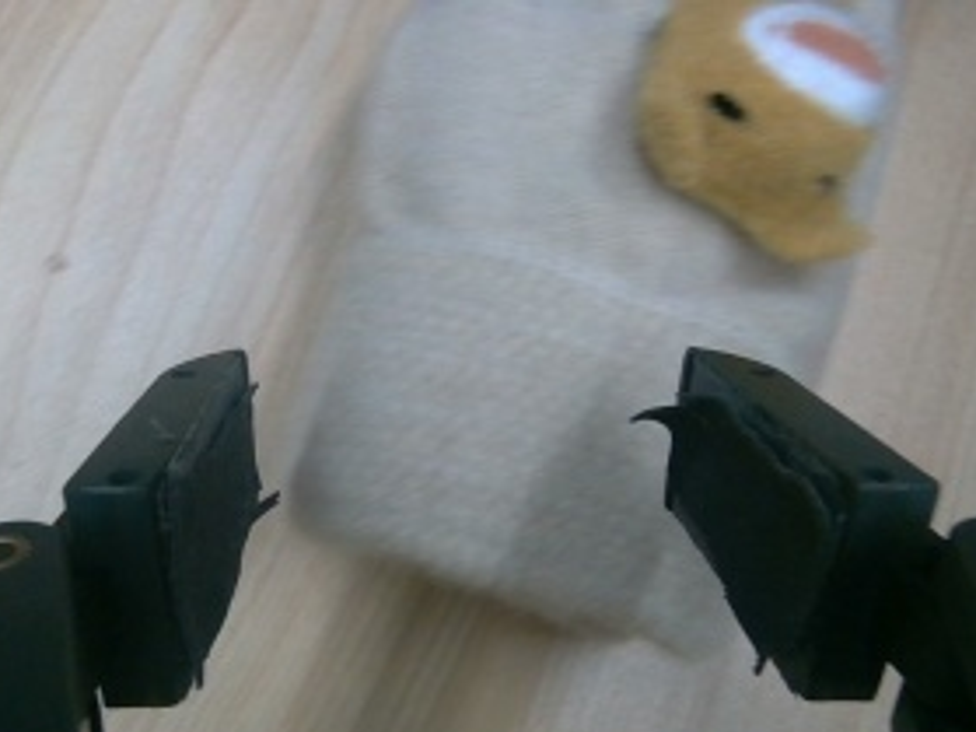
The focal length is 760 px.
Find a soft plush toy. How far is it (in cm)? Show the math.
Location: (764, 78)
Opposite edges: (642, 111), (867, 141)
Span in pixels = √((867 − 642)² + (141 − 111)²) = 227 px
Actual span ≈ 3.2 cm
Distance from the camera = focal length × actual span ÷ span in pixels = 760 × 3.2 ÷ 227 = 10.7 cm
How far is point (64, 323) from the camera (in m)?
0.15
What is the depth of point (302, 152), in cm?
15.9
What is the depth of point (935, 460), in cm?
15.4
